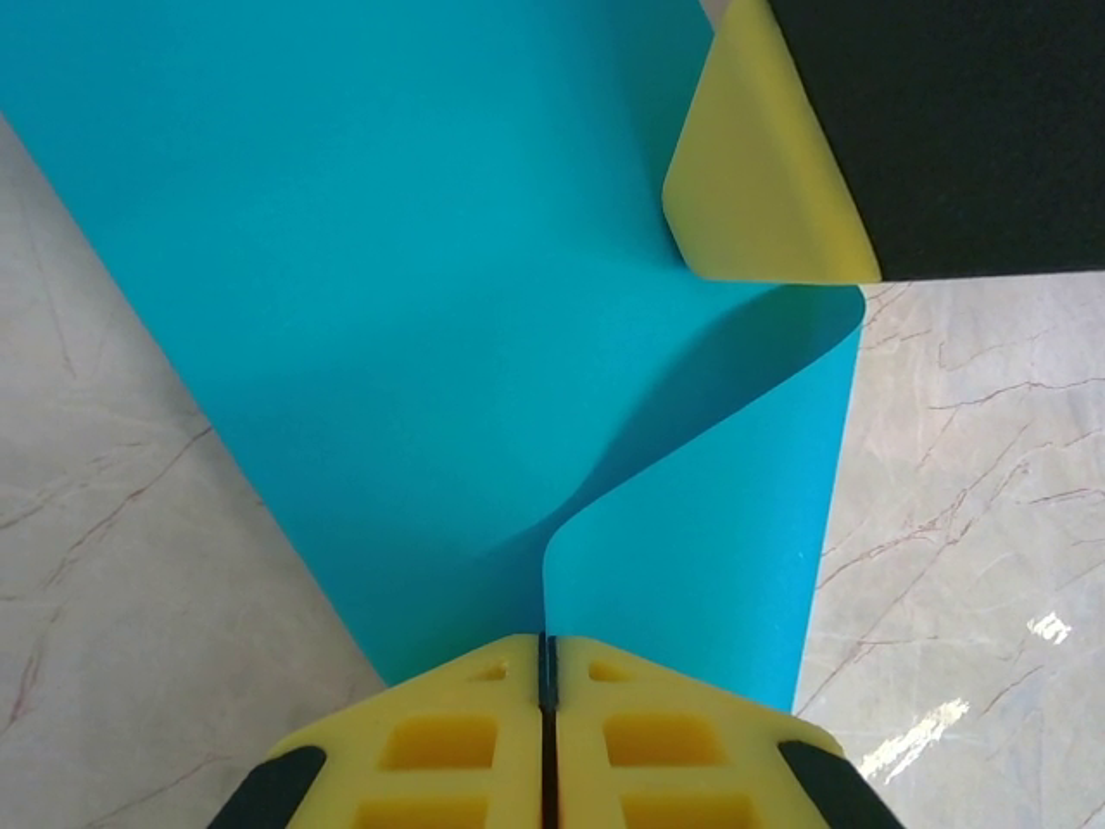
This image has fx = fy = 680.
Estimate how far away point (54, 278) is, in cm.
8.1
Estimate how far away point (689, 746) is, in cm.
7.0
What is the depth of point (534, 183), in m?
0.099
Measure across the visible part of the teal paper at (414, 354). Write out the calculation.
Real size ≈ 10.8 cm
Opposite edges: (166, 354), (853, 354)
Size in pixels = 853 - 166 = 687 px
